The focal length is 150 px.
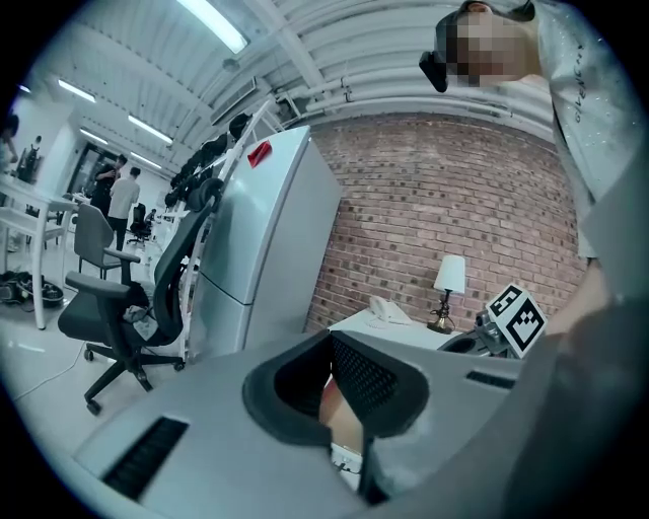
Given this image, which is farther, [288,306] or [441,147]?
[441,147]

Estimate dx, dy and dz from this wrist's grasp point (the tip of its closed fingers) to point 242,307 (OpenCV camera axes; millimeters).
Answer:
(-323, 140, 413)

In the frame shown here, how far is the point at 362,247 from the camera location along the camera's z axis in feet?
3.268

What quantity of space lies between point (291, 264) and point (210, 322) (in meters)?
0.502

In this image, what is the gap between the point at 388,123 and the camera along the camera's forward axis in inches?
43.26

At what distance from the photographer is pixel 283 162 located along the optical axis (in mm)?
591

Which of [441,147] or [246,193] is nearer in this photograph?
[246,193]

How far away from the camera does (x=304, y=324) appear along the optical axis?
1043mm

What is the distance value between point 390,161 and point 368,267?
84.1 cm

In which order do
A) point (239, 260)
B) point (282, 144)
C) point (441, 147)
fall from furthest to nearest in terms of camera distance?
1. point (441, 147)
2. point (282, 144)
3. point (239, 260)

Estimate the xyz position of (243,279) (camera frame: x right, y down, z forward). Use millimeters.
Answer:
(-314, 86, 541)

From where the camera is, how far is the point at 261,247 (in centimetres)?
54.7

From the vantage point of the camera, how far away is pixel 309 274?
0.906 metres

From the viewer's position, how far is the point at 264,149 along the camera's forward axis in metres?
0.646

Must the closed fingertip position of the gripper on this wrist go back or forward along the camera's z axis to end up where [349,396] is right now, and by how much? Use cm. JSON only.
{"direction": "back", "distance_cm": 3.8}

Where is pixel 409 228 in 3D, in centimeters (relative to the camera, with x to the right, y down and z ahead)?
(52.3, -17.9, 88.7)

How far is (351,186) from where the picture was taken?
1127 millimetres

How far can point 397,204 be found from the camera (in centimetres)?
94.8

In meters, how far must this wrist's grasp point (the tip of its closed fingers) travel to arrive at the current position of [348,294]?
0.893

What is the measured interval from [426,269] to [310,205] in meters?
0.748

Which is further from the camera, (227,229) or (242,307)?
(227,229)

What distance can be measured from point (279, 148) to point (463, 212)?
1.122 m

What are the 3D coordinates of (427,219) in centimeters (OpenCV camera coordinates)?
(63.7, -23.6, 84.6)

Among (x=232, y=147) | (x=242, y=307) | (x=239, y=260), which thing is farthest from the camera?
(x=232, y=147)

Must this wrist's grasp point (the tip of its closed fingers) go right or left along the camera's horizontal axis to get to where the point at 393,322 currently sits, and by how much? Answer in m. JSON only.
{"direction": "right", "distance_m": 0.294}

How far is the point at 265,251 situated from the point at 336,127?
1.628m

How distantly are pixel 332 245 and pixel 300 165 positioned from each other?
59.2 centimetres
